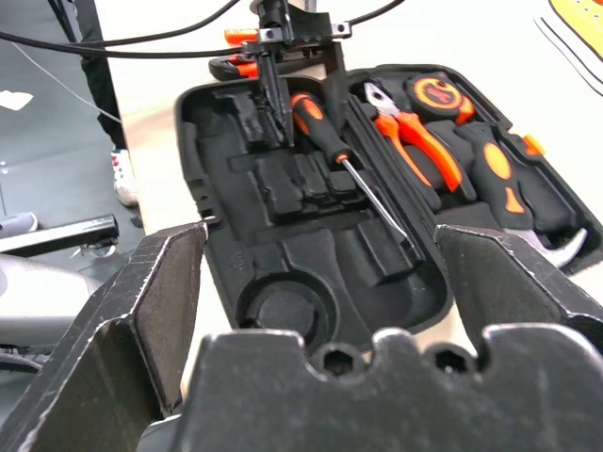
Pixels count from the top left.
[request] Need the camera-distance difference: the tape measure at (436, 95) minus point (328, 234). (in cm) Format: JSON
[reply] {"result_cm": 10.0}
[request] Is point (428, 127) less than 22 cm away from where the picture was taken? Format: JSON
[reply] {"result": false}
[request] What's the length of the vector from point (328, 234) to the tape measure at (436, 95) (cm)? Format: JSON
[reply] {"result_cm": 19.4}
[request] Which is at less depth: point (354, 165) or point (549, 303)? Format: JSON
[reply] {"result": "point (549, 303)"}
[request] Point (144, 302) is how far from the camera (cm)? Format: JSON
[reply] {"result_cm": 6.1}
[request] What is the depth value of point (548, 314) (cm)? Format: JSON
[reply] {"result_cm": 6.0}
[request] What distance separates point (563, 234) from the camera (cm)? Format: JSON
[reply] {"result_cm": 28.0}
